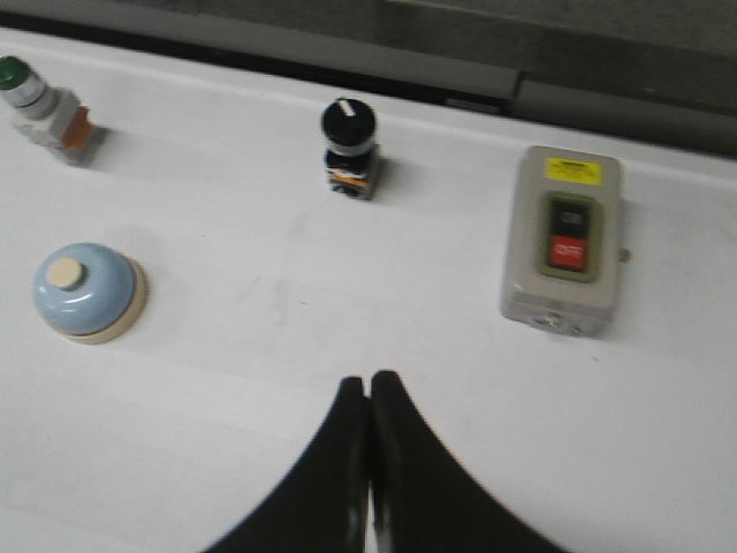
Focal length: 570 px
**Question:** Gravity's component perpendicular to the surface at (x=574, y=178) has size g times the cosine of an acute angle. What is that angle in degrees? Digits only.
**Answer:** 2

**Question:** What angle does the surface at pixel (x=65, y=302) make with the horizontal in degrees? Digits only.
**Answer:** 27

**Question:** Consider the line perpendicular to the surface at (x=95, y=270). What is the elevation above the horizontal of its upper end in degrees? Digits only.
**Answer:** 65

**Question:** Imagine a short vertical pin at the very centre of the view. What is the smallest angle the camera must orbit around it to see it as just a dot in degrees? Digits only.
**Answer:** 22

